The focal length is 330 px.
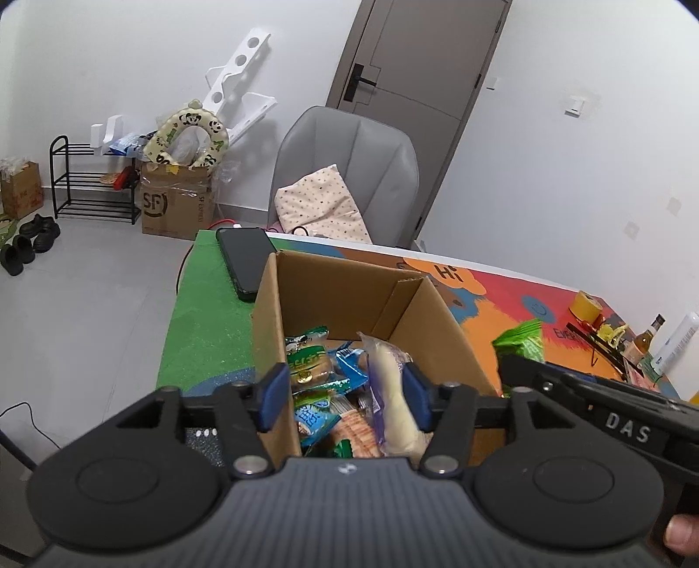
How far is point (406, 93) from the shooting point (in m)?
1.682

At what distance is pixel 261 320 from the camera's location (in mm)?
253

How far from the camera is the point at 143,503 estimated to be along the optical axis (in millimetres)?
41

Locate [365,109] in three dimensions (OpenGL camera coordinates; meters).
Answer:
(0.118, 1.082, -1.713)

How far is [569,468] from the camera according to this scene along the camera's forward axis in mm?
49

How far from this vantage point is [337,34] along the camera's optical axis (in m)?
1.394

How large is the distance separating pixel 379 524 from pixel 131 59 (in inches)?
84.39

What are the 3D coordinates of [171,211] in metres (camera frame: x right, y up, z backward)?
(-0.927, 0.431, -1.529)

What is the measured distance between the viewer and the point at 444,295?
0.520 m

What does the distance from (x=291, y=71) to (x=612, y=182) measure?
5.471ft

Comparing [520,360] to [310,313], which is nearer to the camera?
[520,360]

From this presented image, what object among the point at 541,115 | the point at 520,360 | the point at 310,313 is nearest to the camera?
the point at 520,360

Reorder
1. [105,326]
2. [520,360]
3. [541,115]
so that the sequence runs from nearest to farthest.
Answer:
[520,360], [105,326], [541,115]

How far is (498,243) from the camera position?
152.1 cm

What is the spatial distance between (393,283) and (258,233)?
0.251 metres

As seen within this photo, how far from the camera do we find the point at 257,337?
25.7cm

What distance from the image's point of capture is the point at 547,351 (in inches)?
19.10

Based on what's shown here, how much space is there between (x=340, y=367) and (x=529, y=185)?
1486 millimetres

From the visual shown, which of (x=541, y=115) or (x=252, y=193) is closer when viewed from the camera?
(x=541, y=115)

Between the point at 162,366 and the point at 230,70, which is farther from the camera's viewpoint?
the point at 230,70

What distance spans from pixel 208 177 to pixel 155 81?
0.735 m

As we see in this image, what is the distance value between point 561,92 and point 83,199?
282.9 centimetres

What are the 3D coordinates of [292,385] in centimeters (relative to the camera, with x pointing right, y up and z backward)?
(-4.1, -7.1, -24.1)
